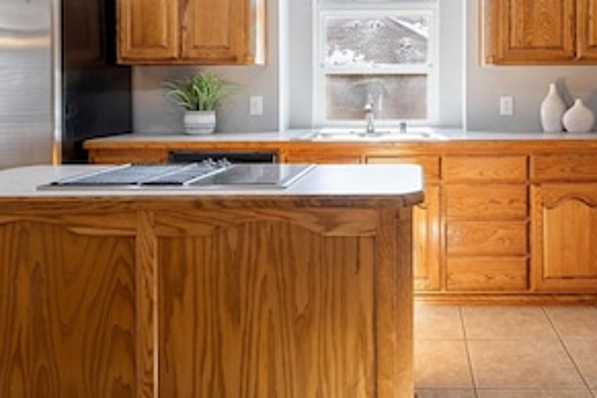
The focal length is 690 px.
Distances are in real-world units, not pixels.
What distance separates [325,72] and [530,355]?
231cm

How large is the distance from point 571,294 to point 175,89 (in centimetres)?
267

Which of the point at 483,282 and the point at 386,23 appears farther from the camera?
the point at 386,23

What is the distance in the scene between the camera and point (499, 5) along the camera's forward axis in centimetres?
377

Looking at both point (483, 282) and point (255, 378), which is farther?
point (483, 282)

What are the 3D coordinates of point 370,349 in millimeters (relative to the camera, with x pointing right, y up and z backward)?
(213, -423, -2038)

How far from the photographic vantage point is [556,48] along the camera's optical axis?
3.74 meters

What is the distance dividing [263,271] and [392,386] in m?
0.49

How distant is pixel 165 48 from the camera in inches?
162

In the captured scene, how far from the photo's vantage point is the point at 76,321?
7.25 ft

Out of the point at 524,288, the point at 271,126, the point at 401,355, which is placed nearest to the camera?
the point at 401,355

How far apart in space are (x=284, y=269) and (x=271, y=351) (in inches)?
9.2

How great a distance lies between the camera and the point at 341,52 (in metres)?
4.55

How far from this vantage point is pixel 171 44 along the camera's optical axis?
4102 mm

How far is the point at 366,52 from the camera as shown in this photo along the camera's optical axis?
4523 mm

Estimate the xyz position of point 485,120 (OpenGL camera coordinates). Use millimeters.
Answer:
(1169, 489, -4203)

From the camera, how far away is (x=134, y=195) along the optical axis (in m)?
2.12

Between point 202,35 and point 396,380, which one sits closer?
point 396,380

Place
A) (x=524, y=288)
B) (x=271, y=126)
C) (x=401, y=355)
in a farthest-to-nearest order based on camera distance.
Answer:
1. (x=271, y=126)
2. (x=524, y=288)
3. (x=401, y=355)

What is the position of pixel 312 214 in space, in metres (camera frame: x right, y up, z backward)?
(0.05, -0.04, -2.03)

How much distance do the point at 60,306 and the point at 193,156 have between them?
1478mm

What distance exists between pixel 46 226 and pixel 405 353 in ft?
3.57

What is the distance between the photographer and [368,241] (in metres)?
2.01
